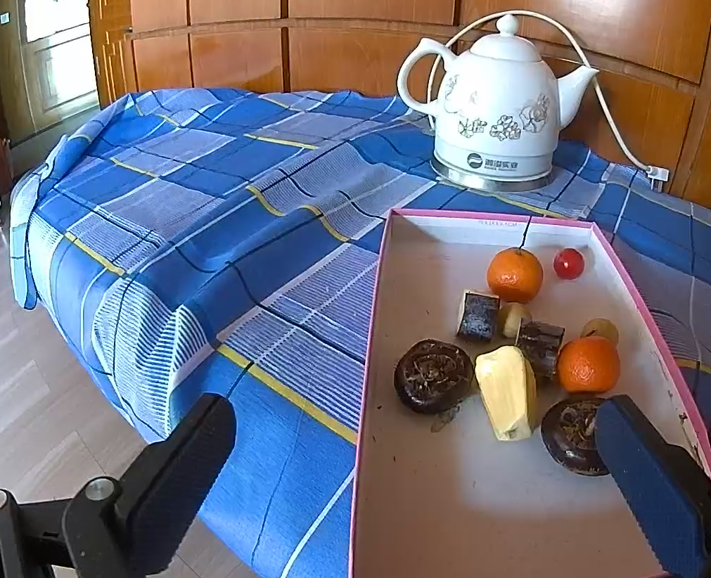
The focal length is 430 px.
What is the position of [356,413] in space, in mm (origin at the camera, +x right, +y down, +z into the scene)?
(0, 70, 238)

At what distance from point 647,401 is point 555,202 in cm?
26.4

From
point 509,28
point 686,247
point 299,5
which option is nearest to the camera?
point 686,247

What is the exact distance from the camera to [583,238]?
0.342 metres

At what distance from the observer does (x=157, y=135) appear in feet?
2.192

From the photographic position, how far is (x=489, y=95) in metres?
0.403

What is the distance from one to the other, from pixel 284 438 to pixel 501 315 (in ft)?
0.506

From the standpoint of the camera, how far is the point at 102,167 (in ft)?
1.883

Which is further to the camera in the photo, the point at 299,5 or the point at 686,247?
the point at 299,5

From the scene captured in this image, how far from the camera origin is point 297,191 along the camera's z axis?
1.477 feet

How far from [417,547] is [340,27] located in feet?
2.592

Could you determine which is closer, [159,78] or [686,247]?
[686,247]

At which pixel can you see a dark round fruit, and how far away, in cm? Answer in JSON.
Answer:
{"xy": [569, 437], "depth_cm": 18.8}

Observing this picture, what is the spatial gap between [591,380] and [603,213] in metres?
0.270

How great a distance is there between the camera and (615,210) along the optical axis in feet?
1.342

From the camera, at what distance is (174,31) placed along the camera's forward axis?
96.6 cm

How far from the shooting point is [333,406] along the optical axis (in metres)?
0.242

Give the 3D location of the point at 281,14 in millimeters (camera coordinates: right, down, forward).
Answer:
(-168, -550, 743)
